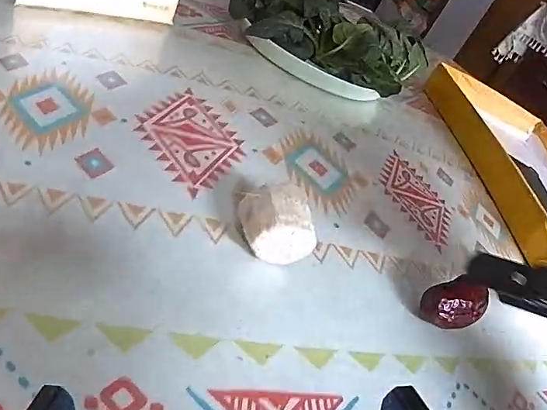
<question>In a mirror-image copy of this photo, is the loose sugarcane chunk to the right or left of the red date?</question>
<answer>right</answer>
<question>If the red date were stacked directly on top of the loose sugarcane chunk, which way would the red date have to shift sideways in the image: left or right?</question>
<answer>left</answer>
<question>If objects in the photo were listed from top to bottom, which of the loose sugarcane chunk or the red date would come later?</question>
<answer>the red date</answer>
